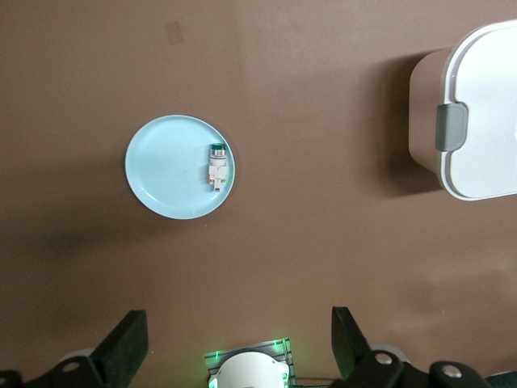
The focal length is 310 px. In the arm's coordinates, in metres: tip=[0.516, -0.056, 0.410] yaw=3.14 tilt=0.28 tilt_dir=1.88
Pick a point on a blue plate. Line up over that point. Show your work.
Blue plate: at (167, 153)
Going straight down, the gripper lands at: (233, 151)
Offset right in the picture ≈ -0.113 m
Offset up in the picture ≈ 0.001 m
Picture right, in the arm's axes = (cos(yaw), sin(yaw)) = (cos(3.14), sin(3.14)) = (-1.000, 0.002)
Picture up, in the arm's axes = (-sin(yaw), cos(yaw)) = (-0.002, -1.000)
Move = offset right × picture right + offset up × picture up = -0.113 × (-1.000, 0.002) + 0.001 × (-0.002, -1.000) = (0.113, -0.001) m
Target = tip + move = (0.516, -0.056) + (0.113, -0.001) = (0.629, -0.057) m
Distance to move = √(0.113² + (-0.001)²) = 0.113 m
Lined up before the move (within 0.02 m)? 0.113 ≥ 0.02, so no
